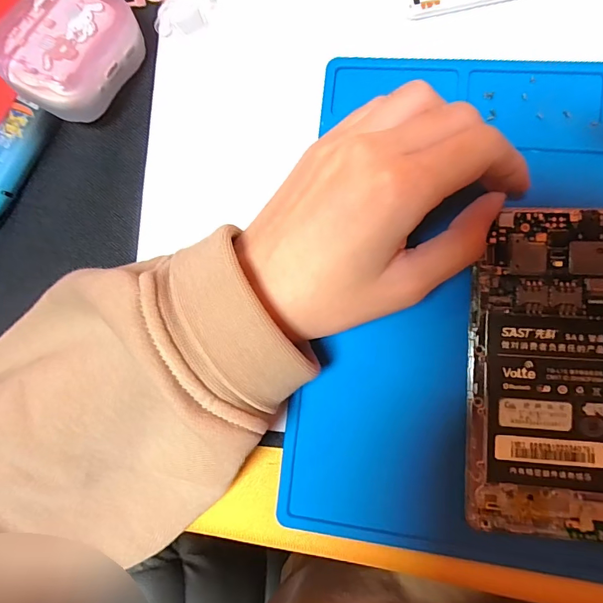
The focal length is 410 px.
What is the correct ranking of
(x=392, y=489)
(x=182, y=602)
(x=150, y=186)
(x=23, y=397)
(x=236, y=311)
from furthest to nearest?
1. (x=182, y=602)
2. (x=150, y=186)
3. (x=392, y=489)
4. (x=23, y=397)
5. (x=236, y=311)

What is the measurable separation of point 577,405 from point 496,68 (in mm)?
159

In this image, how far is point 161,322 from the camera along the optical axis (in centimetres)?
15.0

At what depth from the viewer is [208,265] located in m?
0.158

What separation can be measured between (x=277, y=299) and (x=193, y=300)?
0.031m

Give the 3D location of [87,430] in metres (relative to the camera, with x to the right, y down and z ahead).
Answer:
(-0.086, 0.053, 0.172)

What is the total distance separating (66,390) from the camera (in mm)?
170

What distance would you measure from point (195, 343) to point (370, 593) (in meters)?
0.240

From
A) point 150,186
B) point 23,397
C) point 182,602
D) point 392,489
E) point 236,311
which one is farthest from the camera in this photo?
point 182,602

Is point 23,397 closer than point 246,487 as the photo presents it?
Yes

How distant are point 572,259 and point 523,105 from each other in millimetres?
76

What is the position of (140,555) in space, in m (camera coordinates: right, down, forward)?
(-0.077, 0.122, 0.201)

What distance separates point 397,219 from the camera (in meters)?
0.137

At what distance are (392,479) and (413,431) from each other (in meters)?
0.025

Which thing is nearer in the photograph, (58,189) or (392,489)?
(392,489)

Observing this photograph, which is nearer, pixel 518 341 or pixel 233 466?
pixel 233 466

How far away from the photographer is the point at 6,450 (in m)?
0.169

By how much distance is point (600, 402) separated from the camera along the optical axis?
0.170 meters

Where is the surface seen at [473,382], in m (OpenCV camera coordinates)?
(0.077, 0.036, 0.179)

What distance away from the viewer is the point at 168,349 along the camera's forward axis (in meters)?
0.148

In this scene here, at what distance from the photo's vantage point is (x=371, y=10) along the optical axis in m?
0.207

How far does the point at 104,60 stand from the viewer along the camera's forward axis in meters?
0.209

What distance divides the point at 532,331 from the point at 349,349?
3.23 inches
